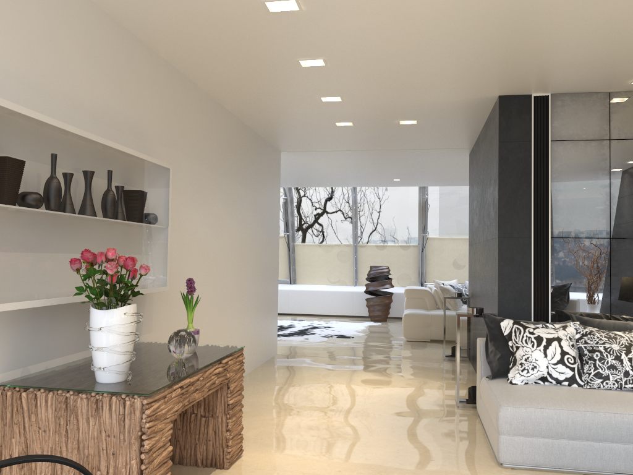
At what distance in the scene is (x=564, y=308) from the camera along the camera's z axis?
4.89 metres

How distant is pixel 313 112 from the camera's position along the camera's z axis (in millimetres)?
5750

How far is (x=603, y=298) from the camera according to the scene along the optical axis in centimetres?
483

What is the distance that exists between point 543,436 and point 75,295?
9.80ft

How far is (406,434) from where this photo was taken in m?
4.31

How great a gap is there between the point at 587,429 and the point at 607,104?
115 inches

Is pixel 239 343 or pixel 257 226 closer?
pixel 239 343

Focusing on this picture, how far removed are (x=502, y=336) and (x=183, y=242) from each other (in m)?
2.75

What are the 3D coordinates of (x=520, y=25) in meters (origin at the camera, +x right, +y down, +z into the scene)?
(1.32, -1.38, 3.55)

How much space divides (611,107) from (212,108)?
3.65m

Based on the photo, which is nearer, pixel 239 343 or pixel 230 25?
pixel 230 25

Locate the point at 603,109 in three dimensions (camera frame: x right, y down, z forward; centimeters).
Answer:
(256, -115, 490)

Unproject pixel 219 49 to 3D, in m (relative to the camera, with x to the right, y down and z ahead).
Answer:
(-0.72, -1.39, 4.05)

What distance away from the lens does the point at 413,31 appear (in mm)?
3675

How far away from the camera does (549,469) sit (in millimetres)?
3576

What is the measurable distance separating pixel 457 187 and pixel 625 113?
7430mm

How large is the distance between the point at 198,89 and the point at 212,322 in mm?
2198

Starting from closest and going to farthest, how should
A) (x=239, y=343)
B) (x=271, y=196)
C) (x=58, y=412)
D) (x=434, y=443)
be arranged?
(x=58, y=412), (x=434, y=443), (x=239, y=343), (x=271, y=196)

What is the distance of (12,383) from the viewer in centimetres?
259

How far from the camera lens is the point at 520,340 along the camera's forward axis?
13.9 ft

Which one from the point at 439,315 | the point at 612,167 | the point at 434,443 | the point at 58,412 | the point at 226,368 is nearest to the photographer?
the point at 58,412

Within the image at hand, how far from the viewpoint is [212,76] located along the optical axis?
15.3 ft

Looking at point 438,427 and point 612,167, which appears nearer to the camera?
point 438,427
